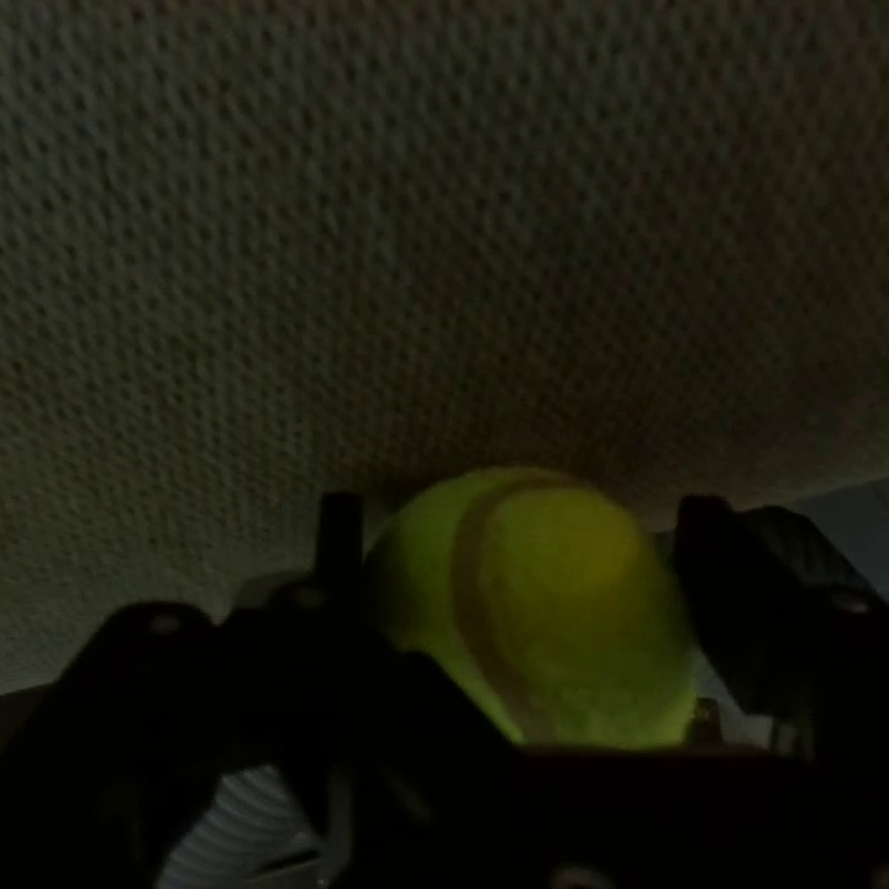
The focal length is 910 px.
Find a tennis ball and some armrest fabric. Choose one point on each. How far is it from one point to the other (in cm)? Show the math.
Tennis ball: pixel (555, 605), depth ≈ 14.2 cm
Armrest fabric: pixel (245, 310), depth ≈ 13.8 cm
Difference across the image ≈ 6.6 cm
Depth difference = 14.2 - 13.8 = 0.4 cm
Distance = √(difference across the image² + depth difference²) = √(6.6² + 0.4²) = 6.6 cm
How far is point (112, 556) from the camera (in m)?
0.179
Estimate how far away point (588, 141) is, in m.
0.123
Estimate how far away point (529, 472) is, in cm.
16.0
